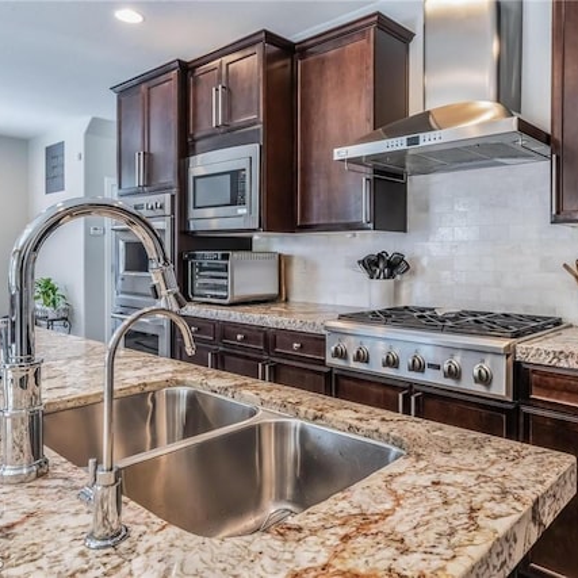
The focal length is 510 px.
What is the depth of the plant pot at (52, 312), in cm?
533.2
